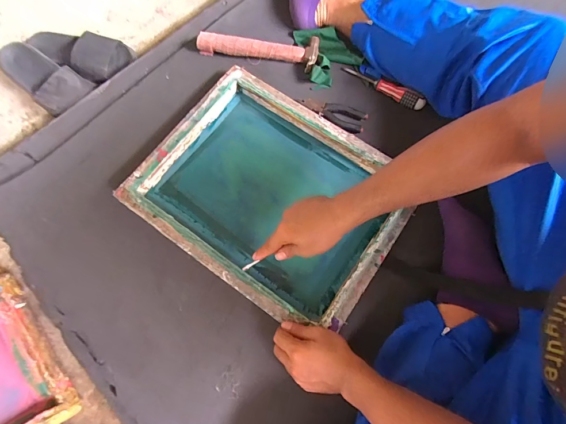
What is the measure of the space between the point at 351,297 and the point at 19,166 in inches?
27.01

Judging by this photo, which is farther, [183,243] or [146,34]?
[146,34]

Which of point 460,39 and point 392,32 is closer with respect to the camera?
point 460,39

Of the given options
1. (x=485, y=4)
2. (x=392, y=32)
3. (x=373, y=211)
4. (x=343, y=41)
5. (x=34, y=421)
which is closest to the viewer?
(x=373, y=211)

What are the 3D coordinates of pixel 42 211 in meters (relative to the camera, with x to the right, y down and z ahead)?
(-0.448, -0.001, 0.607)

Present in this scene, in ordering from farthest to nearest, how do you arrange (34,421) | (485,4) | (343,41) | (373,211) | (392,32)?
(485,4)
(343,41)
(392,32)
(34,421)
(373,211)

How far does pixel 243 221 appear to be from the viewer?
0.618m

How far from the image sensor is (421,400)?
0.402 m

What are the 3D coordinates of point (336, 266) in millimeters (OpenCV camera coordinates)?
(97, 100, 592)

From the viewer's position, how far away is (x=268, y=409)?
52.4cm

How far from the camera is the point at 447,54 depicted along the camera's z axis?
0.570 metres

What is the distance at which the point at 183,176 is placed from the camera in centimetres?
63.9

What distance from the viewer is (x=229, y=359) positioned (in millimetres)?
545

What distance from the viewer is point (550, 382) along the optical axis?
1.177 feet

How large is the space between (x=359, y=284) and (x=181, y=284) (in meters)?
0.313

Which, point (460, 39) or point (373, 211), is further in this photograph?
point (460, 39)

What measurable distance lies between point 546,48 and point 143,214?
26.94 inches

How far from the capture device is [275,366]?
54.3cm

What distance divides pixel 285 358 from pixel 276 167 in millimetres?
346

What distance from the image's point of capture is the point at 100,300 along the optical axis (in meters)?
0.558

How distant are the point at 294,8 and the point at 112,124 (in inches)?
19.07

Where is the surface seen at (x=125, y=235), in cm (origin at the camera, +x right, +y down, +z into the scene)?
(-29.4, 4.5, 61.0)

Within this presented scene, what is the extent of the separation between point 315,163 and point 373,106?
19.5cm
